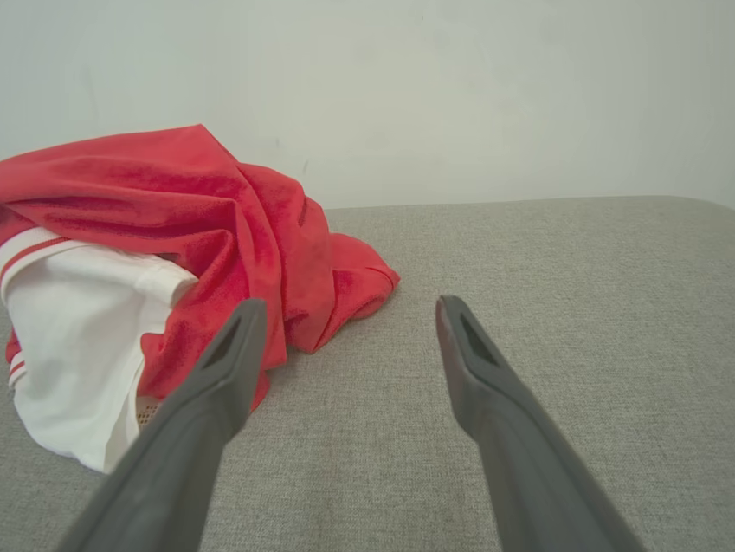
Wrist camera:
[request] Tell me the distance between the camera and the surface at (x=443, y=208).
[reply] 0.439 m
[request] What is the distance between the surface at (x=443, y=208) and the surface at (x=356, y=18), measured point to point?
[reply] 0.256 m
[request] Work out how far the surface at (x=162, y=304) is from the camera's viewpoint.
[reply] 0.195 m
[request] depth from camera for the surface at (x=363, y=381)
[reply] 0.233 m
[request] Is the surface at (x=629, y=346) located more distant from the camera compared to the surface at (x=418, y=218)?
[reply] No
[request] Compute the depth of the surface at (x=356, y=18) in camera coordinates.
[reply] 0.504 m
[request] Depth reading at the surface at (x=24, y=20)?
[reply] 0.525 m
